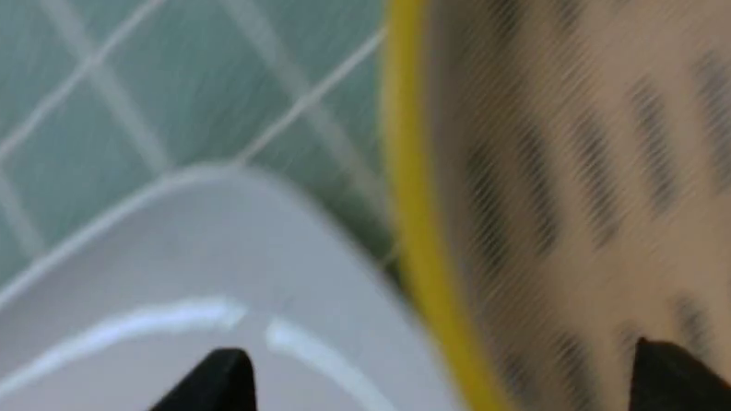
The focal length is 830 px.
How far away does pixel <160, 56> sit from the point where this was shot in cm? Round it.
21 cm.
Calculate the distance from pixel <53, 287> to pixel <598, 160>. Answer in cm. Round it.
14 cm.
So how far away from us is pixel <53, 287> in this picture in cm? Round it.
21 cm.
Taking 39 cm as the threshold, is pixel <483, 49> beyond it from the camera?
No.
